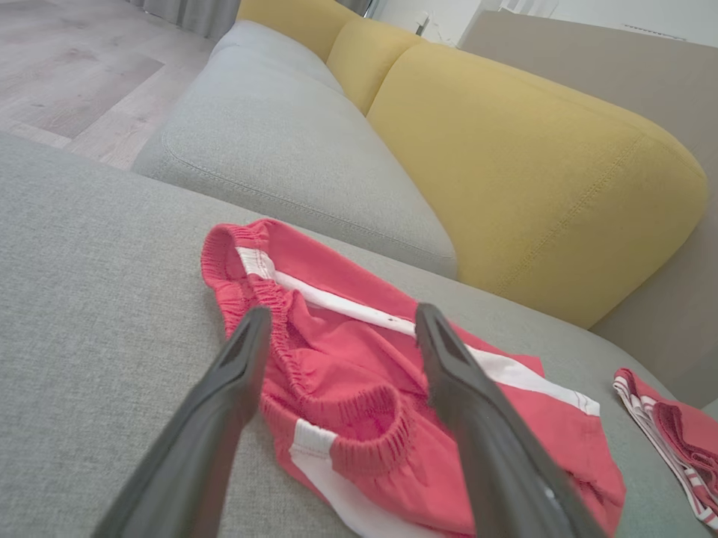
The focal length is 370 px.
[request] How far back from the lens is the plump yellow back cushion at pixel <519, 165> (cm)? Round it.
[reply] 70 cm
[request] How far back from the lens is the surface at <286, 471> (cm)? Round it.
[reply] 17 cm
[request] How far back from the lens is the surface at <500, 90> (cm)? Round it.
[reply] 84 cm
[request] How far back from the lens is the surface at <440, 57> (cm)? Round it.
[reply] 116 cm
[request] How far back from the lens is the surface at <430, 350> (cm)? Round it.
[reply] 9 cm
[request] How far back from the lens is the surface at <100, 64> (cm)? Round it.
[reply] 152 cm
